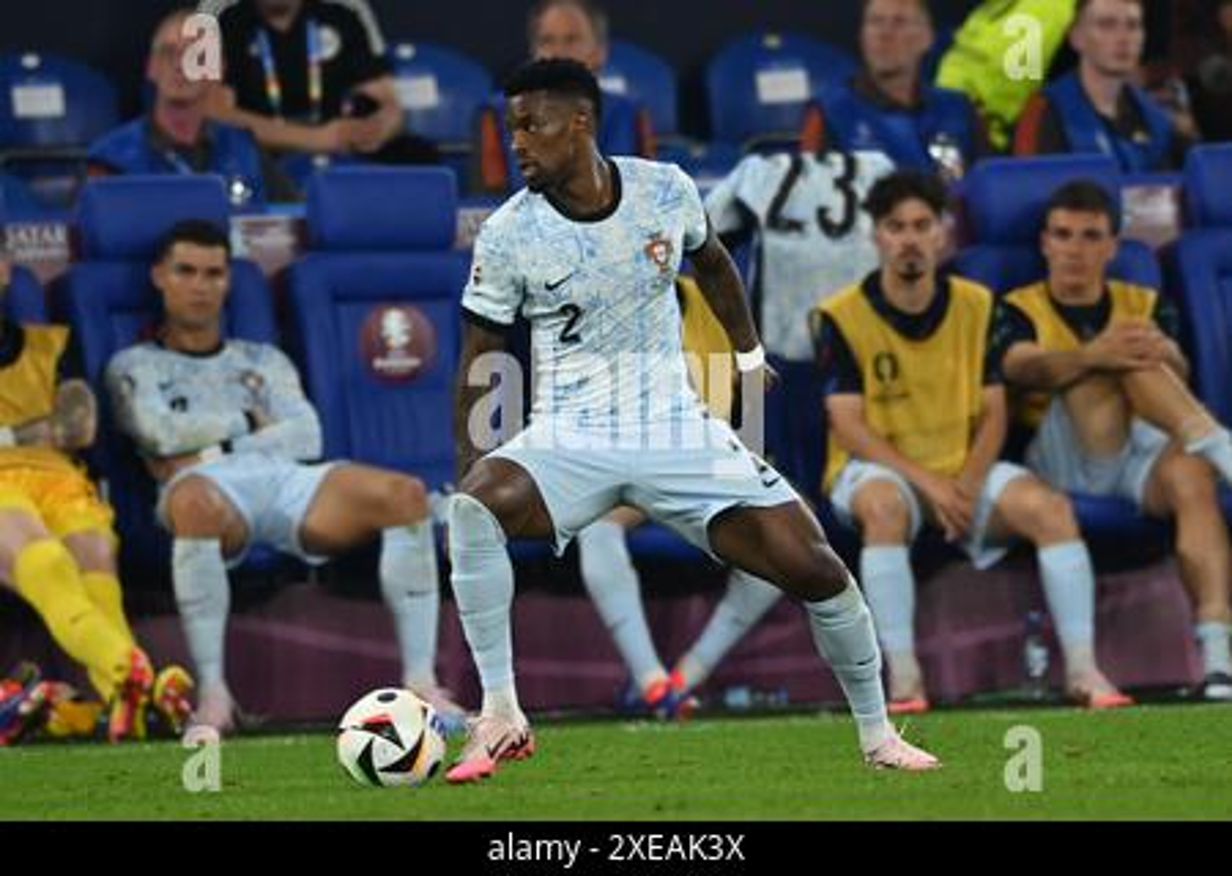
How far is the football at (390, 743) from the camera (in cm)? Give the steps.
Edge pixels: (335, 739), (445, 739)
Physical size ~ 26.0 cm
Apparent size = 445 - 335 = 110 px
Focal length ~ 3390 px
Distance from the camera = focal length * physical size / apparent size = 3390 * 26.0 / 110 = 801.3 cm
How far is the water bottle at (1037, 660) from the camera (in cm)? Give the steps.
Edge pixels: (1035, 609), (1035, 699)
Physical size ~ 30.8 cm
Apparent size = 699 - 609 = 90 px
Distance from the camera = focal length * physical size / apparent size = 3390 * 30.8 / 90 = 1160.1 cm
